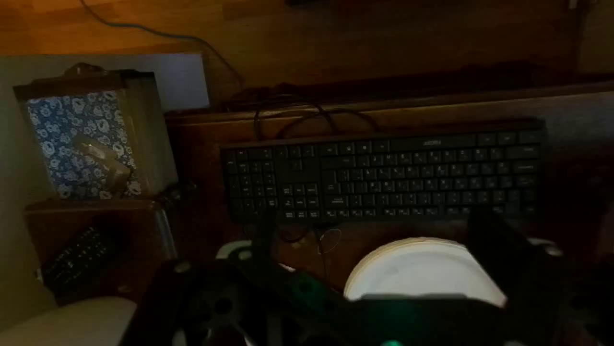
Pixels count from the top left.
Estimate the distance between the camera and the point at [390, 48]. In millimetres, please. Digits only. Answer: 1237
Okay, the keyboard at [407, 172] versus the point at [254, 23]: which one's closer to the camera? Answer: keyboard at [407, 172]
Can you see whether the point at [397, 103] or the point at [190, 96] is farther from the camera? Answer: point at [190, 96]
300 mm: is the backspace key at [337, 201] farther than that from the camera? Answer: Yes.
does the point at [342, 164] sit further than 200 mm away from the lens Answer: Yes.
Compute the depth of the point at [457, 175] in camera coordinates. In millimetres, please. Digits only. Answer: 471
